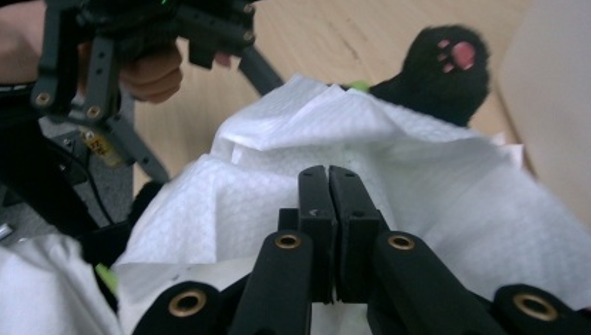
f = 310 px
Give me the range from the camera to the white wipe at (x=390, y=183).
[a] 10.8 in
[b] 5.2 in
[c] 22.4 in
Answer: b
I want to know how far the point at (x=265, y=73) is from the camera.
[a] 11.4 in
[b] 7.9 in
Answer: b
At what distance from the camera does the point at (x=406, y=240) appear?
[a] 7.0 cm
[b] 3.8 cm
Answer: a
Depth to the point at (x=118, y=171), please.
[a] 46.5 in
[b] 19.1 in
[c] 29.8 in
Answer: a
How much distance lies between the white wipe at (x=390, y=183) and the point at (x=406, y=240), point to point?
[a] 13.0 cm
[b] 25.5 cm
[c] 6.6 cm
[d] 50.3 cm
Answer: c
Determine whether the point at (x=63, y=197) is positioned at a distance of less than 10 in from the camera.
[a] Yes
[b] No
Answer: b
